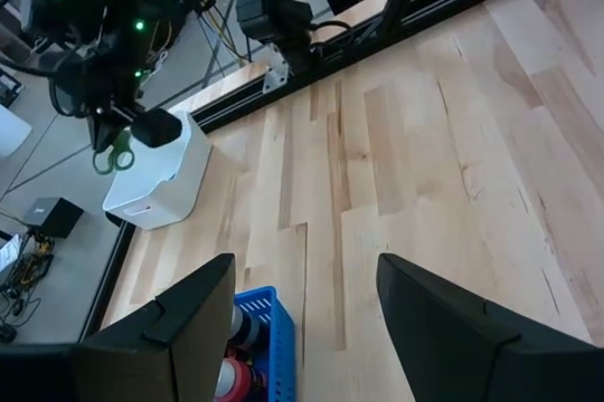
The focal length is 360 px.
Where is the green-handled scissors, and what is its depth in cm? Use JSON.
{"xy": [121, 150], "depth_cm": 50.7}
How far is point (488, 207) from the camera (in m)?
0.329
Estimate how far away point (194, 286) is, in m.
0.081
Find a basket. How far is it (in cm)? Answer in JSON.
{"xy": [257, 302], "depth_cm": 35.5}
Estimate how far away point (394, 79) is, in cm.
49.9
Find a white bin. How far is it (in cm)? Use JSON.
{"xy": [151, 197], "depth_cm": 54.3}
